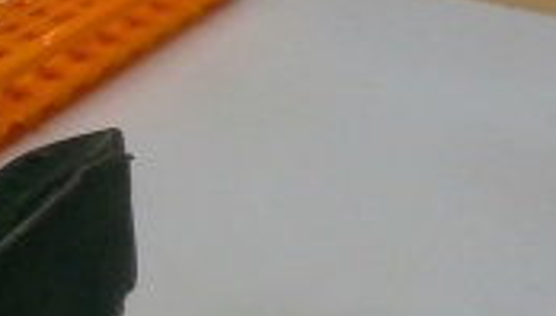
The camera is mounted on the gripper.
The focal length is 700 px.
In camera coordinates, the surface at (132, 17) has a depth of 47.6 cm.
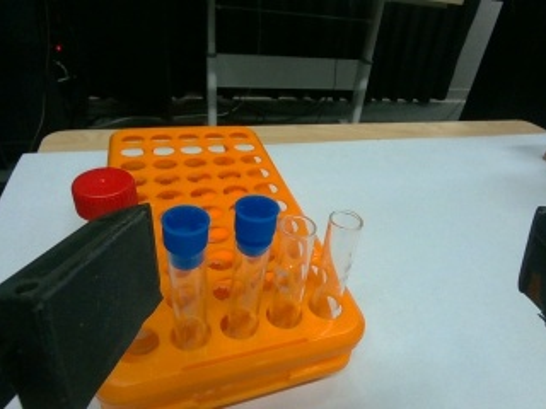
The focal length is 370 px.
In camera coordinates, the surface at (473, 53) has a depth of 246.3 cm.
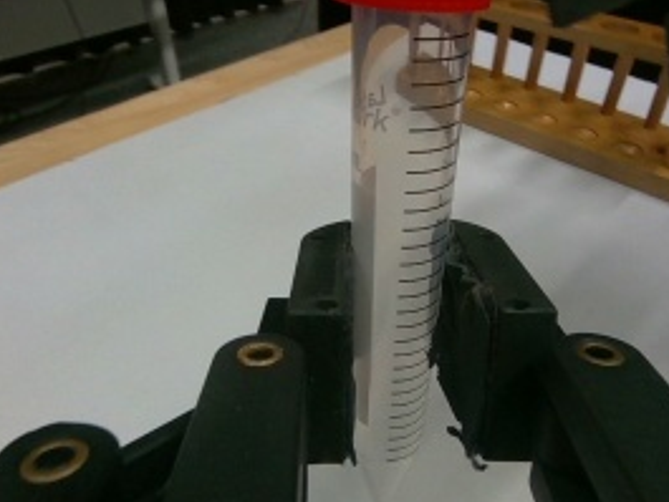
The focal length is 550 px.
In camera coordinates, the surface at (379, 238) has a depth of 8.0 cm.
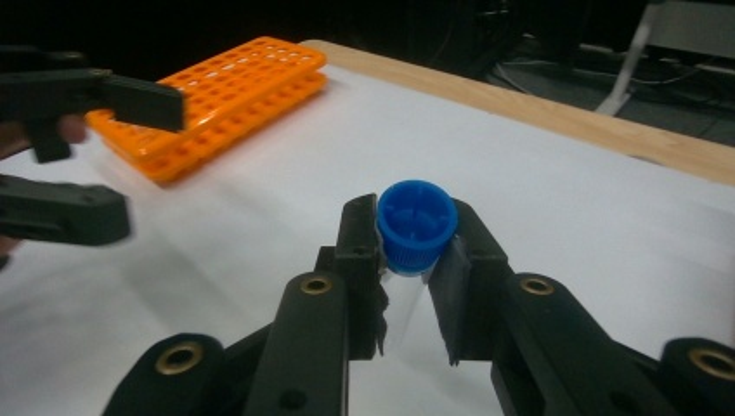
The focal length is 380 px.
In camera coordinates, the surface at (500, 61) has a depth of 186.2 cm.
